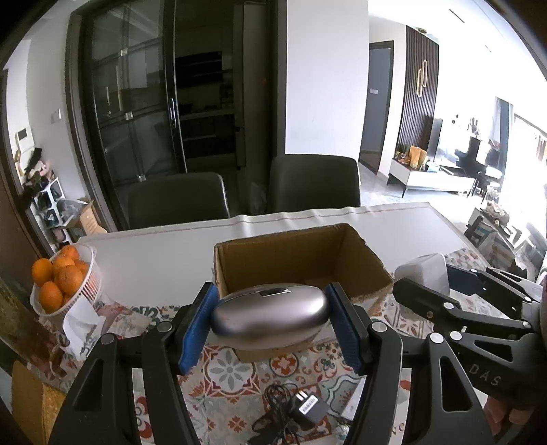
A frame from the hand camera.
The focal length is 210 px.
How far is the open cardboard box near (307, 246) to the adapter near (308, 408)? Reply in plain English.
Measured point to point, the open cardboard box near (307, 246) and the adapter near (308, 408) are 26.9 cm apart.

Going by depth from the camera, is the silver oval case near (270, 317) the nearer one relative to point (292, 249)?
yep

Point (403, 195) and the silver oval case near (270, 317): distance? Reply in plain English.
Straight-line distance, point (403, 195) to the silver oval case near (270, 317): 287.2 cm.

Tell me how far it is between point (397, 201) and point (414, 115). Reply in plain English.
Point (397, 201) and point (414, 115) sit about 123.0 cm from each other.

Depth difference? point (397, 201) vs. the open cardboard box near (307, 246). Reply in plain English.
From the camera, point (397, 201) is more distant than the open cardboard box near (307, 246) by 191.0 cm.

